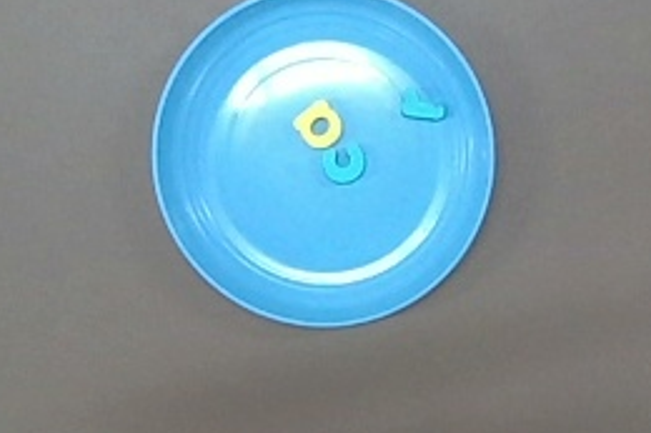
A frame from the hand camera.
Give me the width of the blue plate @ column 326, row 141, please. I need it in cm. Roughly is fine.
20

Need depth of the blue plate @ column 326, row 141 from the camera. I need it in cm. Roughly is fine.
57

